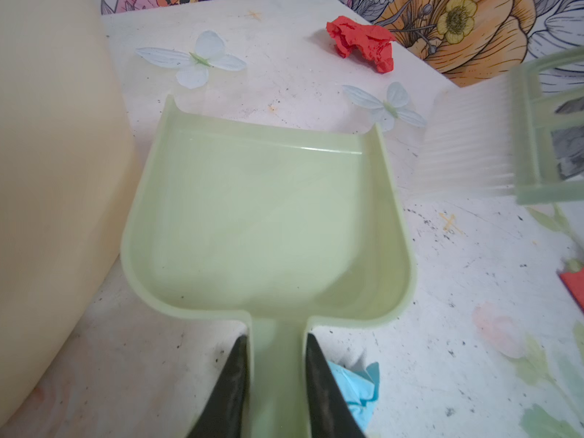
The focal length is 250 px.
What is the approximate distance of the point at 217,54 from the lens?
0.29 metres

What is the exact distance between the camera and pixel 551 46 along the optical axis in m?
0.38

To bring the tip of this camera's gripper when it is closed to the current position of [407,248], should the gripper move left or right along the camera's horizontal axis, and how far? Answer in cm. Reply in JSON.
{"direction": "right", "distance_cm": 5.7}

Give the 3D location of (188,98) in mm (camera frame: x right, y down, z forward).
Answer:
(-106, -115, 241)

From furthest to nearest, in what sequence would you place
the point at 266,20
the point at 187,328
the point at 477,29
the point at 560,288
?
the point at 477,29 > the point at 266,20 > the point at 560,288 > the point at 187,328

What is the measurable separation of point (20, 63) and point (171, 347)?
0.14 meters

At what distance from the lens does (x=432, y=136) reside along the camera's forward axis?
14.4 cm

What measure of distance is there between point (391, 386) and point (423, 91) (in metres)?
0.36

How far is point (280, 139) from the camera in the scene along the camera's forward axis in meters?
0.15

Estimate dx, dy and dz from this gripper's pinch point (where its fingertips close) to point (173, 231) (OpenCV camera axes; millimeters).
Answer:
(-50, -42, 19)

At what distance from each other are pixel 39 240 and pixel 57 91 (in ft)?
0.16

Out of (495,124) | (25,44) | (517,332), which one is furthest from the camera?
(517,332)

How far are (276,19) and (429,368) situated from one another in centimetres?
43.8

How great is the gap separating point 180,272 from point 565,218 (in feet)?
1.35

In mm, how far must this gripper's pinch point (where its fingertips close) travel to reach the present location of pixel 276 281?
29

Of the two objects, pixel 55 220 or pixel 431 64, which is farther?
pixel 431 64

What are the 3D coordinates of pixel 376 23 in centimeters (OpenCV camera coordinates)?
(17.7, -38.8, 52.0)

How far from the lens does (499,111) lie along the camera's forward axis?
126 millimetres

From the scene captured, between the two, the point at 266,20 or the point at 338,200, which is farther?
the point at 266,20

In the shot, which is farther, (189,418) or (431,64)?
(431,64)

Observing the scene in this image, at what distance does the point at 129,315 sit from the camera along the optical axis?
5.68 inches

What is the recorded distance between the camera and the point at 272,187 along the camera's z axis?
13.6 cm

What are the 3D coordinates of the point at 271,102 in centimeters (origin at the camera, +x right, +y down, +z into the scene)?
(-2.3, -12.2, 27.0)

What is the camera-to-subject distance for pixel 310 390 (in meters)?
0.07

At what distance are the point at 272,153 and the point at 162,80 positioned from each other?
7.28 inches

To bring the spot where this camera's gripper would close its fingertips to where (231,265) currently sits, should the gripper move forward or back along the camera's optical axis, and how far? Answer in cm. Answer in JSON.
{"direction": "forward", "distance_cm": 1.8}

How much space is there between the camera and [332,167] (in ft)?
0.49
